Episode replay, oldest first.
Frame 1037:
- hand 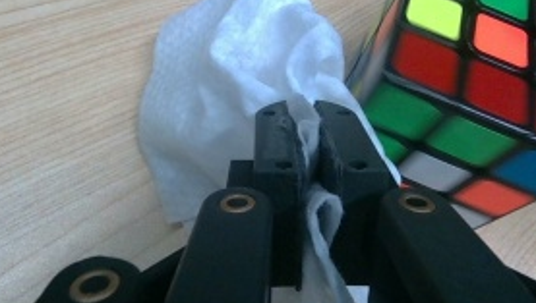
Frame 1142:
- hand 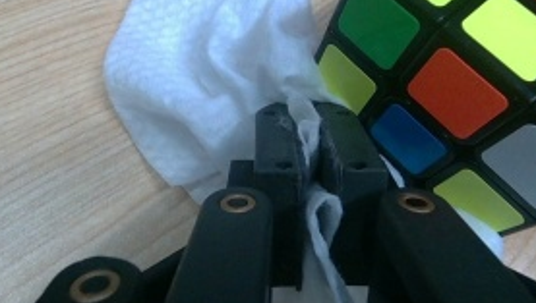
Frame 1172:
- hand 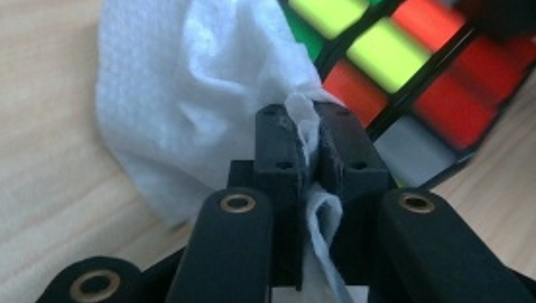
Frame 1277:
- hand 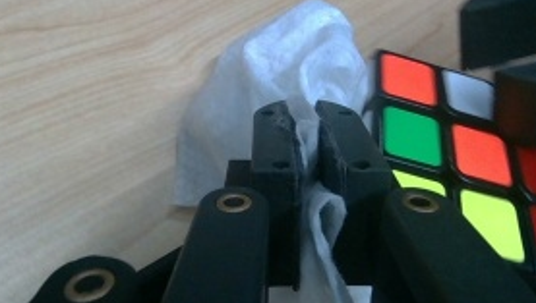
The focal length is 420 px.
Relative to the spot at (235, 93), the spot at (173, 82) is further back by six centimetres.
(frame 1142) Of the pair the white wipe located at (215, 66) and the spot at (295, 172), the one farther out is the white wipe located at (215, 66).
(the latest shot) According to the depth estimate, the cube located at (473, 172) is nine centimetres from the camera.
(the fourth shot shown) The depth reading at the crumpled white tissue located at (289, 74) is ten centimetres.
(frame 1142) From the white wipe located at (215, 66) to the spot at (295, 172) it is four centimetres.
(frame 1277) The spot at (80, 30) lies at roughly sixteen centimetres from the camera.
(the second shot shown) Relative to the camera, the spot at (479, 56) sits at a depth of seven centimetres.
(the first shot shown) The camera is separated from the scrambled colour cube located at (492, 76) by ten centimetres.
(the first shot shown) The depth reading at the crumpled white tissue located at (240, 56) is ten centimetres.
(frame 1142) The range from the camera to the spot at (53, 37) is twelve centimetres.
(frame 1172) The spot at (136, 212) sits twelve centimetres from the camera.
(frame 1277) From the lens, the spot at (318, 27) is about eleven centimetres away.
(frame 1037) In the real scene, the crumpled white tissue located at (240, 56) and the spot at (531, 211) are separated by twelve centimetres, point to point.
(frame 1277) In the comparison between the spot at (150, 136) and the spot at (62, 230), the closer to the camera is the spot at (62, 230).
